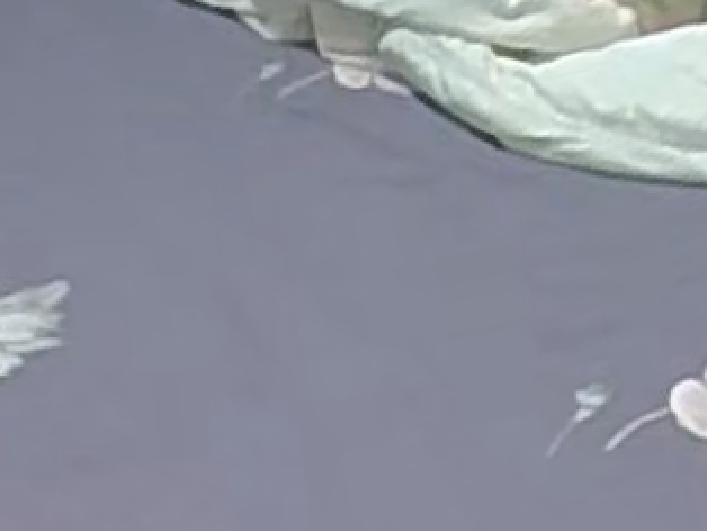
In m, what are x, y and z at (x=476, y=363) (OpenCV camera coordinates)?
(0.107, 0.085, 1.463)

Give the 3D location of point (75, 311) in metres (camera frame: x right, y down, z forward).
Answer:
(-0.254, 0.042, 1.577)

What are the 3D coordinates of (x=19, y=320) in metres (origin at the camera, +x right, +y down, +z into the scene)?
(-0.295, 0.048, 1.523)

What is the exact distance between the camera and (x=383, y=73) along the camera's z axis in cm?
175.0

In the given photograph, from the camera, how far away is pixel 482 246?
1.559 m

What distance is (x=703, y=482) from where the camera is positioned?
52.04 inches

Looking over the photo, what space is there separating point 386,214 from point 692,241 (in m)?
0.293

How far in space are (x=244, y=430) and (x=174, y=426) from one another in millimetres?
61

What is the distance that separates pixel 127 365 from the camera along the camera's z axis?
1513mm

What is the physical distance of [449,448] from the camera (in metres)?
1.393

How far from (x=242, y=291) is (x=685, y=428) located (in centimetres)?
44.3

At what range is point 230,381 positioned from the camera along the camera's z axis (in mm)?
1483

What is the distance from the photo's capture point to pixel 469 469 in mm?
1358

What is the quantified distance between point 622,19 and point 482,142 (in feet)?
0.674

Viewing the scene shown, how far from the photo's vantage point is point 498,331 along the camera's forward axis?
4.935 feet

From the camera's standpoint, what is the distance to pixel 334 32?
1767 mm

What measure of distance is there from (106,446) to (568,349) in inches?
15.77

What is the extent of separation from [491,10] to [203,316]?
16.77 inches
